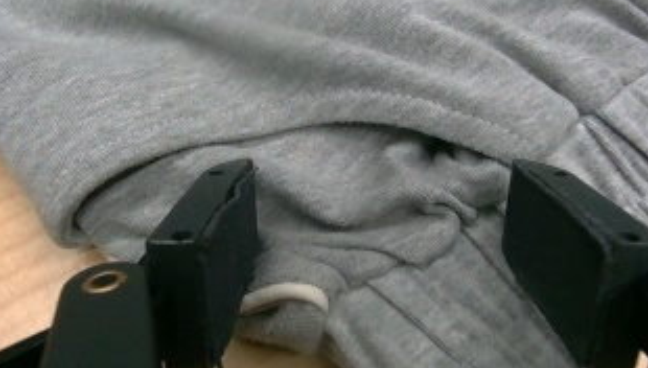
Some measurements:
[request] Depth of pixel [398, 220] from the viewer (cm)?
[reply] 9.6 centimeters.
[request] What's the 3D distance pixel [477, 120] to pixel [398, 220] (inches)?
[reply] 1.2 inches.
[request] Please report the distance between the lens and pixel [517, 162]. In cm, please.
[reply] 8.9 centimeters.
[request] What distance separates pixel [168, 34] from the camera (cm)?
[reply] 11.6 centimeters.
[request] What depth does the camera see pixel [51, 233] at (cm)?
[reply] 9.4 centimeters.
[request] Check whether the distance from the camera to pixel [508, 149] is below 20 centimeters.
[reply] Yes.
